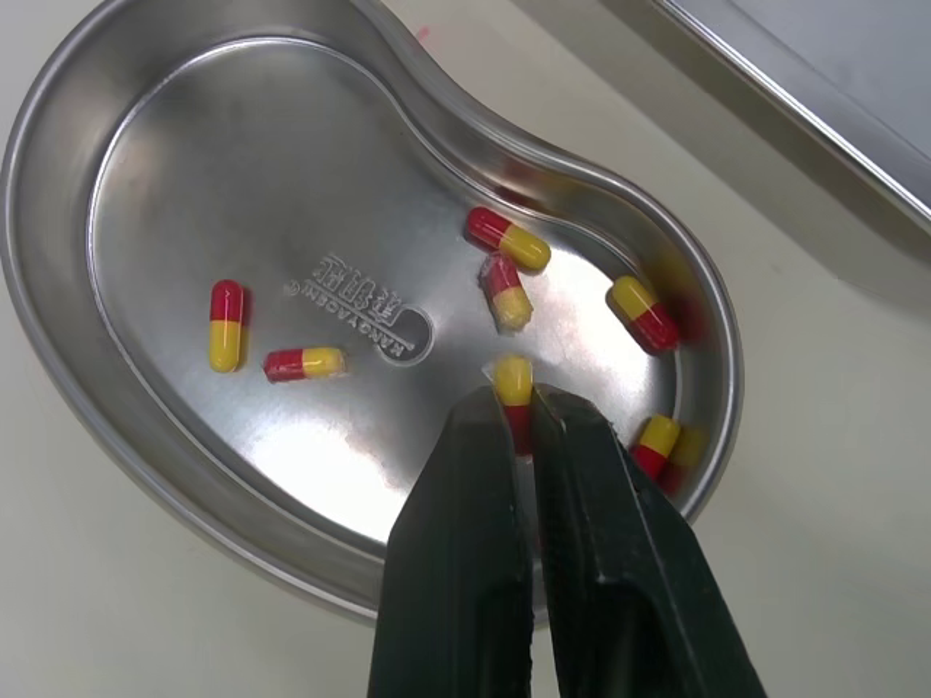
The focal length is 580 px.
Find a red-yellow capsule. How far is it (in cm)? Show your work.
Pixel: (227, 298)
Endpoints: (222, 371), (229, 282)
Size in pixels = √((229 − 222)² + (371 − 282)²) = 89 px
Physical size ≈ 2.2 cm
Depth = focal length × physical size / size in pixels = 580 × 2.2 / 89 = 14.3 cm
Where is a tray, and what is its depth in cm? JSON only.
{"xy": [280, 146], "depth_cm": 14.8}
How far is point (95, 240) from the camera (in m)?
0.15
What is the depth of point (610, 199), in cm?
12.8
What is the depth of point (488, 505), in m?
0.07
